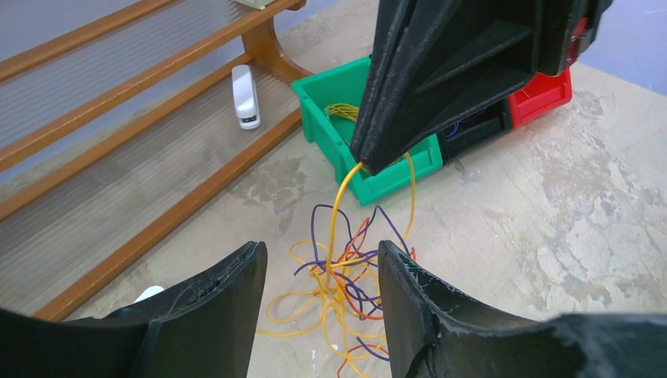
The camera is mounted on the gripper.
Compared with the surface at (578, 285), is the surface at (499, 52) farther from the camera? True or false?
False.
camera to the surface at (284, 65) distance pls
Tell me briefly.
Roughly 21.0 inches.
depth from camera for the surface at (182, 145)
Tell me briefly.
19.1 inches.
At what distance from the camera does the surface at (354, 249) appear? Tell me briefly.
Close to 15.2 inches.
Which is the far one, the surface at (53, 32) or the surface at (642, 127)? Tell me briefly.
Probably the surface at (642, 127).
